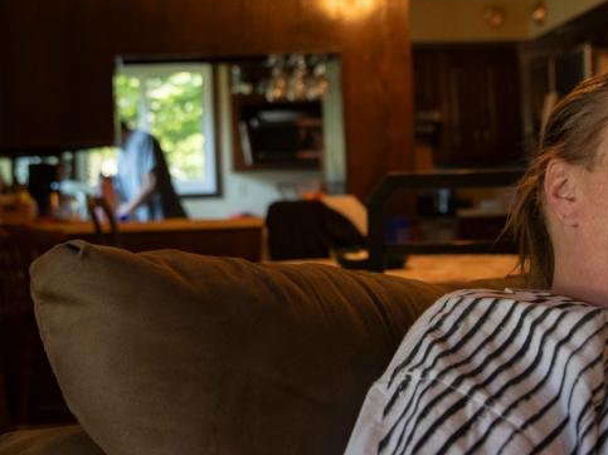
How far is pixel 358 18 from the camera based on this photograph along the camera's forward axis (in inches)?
208

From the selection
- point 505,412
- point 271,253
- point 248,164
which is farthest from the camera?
point 248,164

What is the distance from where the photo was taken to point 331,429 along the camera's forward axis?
0.94m

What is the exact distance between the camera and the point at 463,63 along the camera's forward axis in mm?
7855

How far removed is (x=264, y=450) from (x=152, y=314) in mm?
174

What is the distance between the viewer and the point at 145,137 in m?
5.26

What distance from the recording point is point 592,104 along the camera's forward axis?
41.7 inches

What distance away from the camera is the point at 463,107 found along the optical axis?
7.82 m

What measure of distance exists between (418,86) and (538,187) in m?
6.74

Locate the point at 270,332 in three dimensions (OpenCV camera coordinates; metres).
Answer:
(-0.04, 0.11, 0.96)

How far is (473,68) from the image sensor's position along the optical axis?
309 inches

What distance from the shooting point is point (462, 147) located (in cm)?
782

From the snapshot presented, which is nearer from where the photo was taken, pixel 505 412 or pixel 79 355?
pixel 505 412

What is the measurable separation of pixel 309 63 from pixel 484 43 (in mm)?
2890

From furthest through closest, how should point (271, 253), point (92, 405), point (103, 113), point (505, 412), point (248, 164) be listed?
point (248, 164), point (103, 113), point (271, 253), point (92, 405), point (505, 412)

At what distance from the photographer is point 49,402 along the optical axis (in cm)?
437

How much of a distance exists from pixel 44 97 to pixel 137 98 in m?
0.82

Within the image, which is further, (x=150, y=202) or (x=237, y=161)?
(x=237, y=161)

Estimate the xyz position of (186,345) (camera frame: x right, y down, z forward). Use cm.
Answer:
(-12, 12, 92)

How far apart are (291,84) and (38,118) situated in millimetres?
1453

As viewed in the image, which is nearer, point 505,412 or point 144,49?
point 505,412

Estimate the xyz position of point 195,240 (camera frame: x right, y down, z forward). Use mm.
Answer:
(-500, 63, 4326)

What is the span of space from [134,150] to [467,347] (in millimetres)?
4615
